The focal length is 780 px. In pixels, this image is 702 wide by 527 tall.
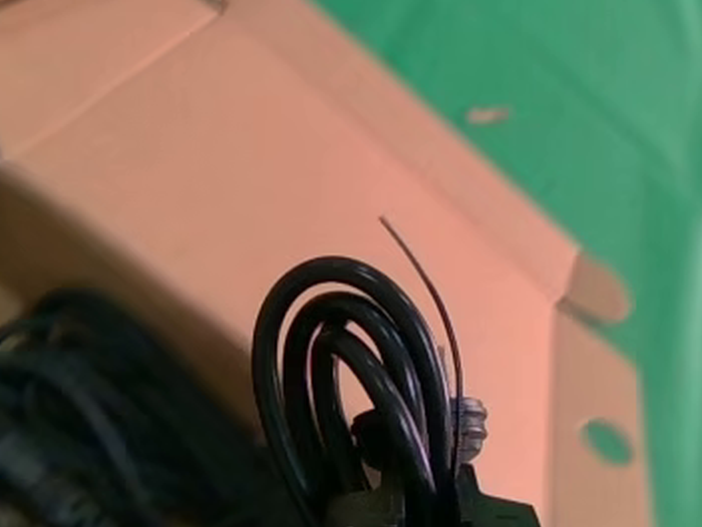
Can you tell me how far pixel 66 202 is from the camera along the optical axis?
244mm

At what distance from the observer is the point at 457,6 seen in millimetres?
482

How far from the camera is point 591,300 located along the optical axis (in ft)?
1.406

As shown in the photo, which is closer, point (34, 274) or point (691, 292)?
point (34, 274)

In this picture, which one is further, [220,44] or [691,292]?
[691,292]

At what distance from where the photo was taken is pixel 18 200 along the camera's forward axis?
24.2cm

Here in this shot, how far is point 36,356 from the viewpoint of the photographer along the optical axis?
24.1 cm

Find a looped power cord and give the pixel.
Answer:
[342, 360]

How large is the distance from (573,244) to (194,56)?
0.782 feet

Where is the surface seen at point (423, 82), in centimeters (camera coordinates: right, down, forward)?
(4.2, -10.3, 43.8)

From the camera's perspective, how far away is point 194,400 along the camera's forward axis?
260mm

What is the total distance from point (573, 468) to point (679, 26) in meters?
0.462

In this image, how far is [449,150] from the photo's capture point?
41.9cm

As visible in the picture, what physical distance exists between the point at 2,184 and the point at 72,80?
2.20 inches

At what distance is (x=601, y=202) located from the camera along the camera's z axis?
0.486 meters

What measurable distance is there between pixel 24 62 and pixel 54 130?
30 millimetres

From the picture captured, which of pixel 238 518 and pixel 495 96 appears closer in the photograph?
pixel 238 518

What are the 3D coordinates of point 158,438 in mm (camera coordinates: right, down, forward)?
(-60, 54, 253)
